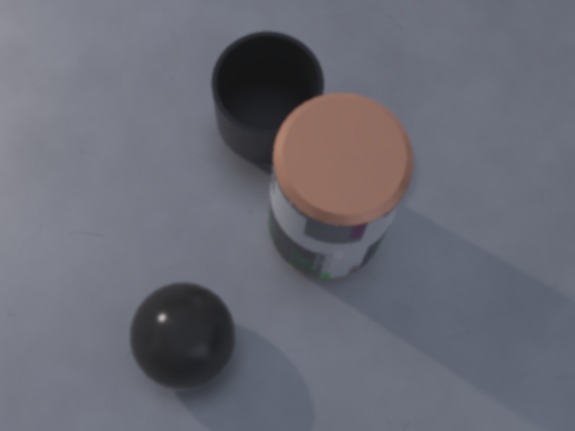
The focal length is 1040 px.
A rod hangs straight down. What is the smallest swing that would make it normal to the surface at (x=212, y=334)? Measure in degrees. 38°
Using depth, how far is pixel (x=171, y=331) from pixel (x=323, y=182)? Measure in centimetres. 11.5cm
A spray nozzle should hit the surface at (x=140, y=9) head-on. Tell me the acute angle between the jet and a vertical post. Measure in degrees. 0°
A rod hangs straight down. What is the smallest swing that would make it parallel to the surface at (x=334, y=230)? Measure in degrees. 1°
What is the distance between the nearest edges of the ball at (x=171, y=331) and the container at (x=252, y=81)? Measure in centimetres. 8.4cm
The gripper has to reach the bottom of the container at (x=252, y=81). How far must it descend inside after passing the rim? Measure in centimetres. 4.7cm
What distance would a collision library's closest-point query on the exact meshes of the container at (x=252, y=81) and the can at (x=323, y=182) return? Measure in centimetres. 1.0cm
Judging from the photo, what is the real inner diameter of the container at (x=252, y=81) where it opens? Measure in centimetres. 5.7cm
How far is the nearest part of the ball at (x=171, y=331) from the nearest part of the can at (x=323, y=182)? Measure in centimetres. 4.4cm
